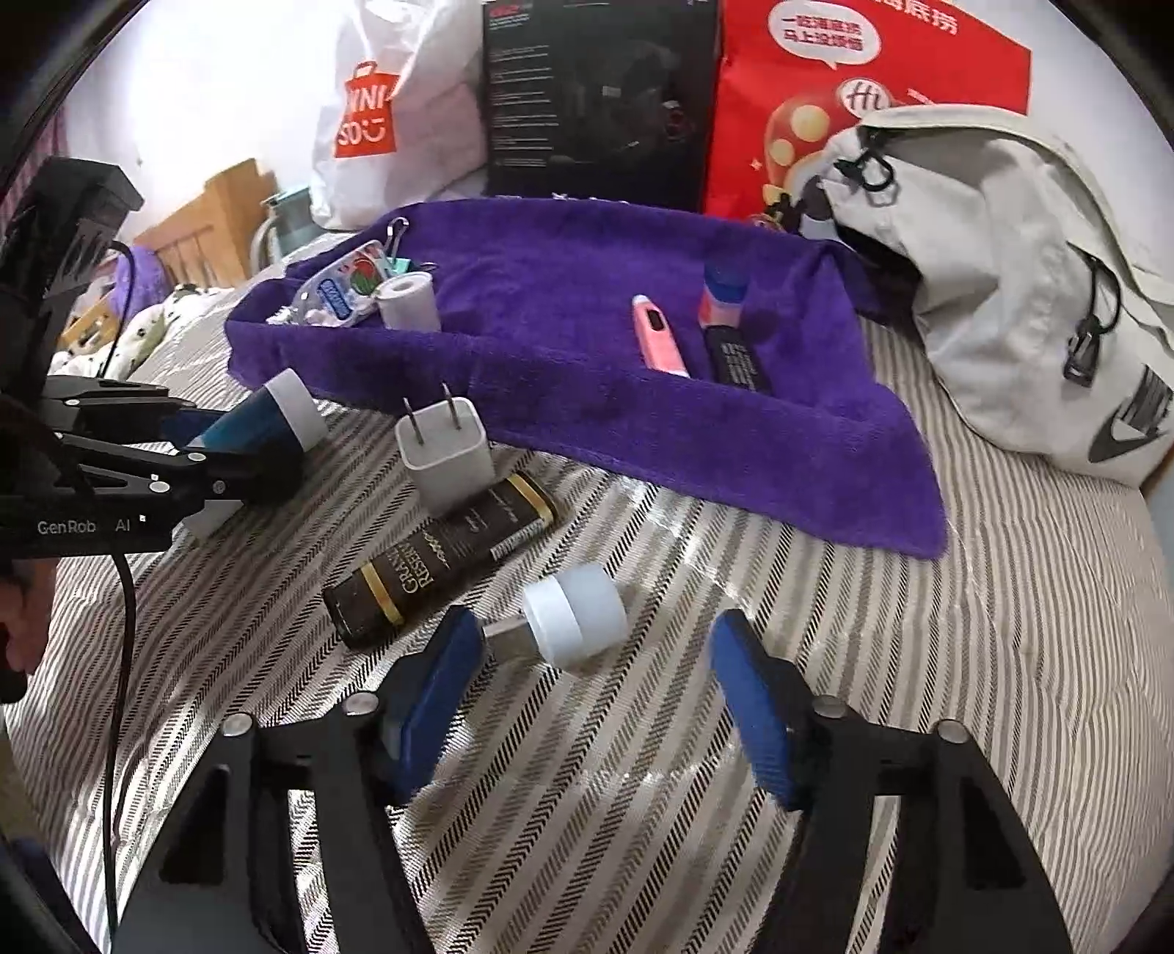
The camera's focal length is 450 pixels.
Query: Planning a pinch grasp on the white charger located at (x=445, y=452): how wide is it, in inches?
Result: 1.1 inches.
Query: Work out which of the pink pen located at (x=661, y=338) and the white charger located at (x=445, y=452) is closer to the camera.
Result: The white charger.
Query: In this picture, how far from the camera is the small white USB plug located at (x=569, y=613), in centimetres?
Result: 10.3 centimetres.
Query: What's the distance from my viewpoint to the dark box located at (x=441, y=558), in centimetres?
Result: 12.6 centimetres.
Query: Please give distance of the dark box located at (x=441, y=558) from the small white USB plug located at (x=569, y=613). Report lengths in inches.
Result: 1.8 inches.
